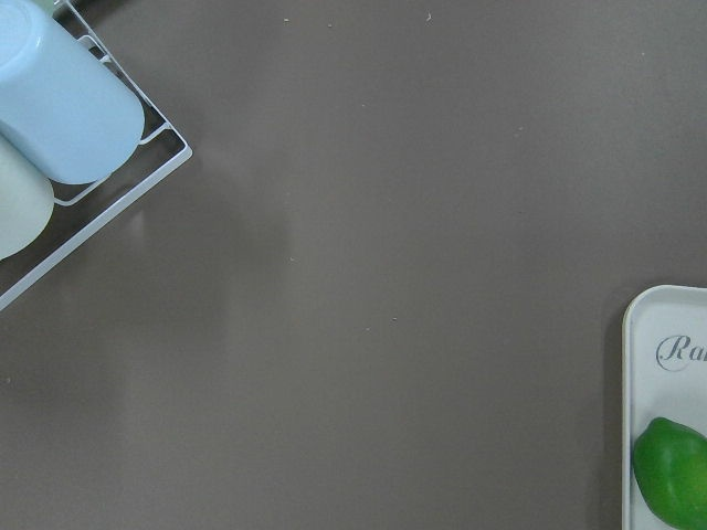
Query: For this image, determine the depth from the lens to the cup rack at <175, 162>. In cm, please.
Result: 39.7
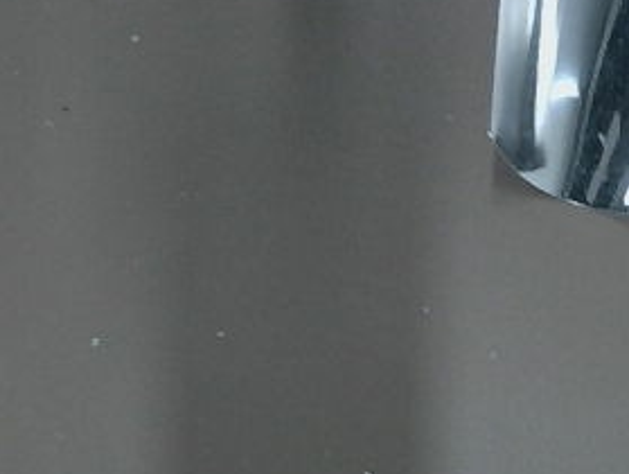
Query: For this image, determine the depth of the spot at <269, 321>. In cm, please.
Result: 35.4
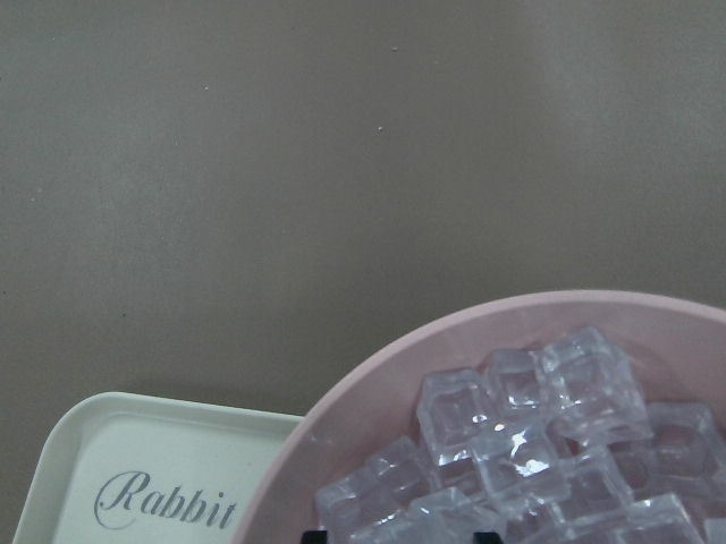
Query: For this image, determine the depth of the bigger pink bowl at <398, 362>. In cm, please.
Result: 15.6
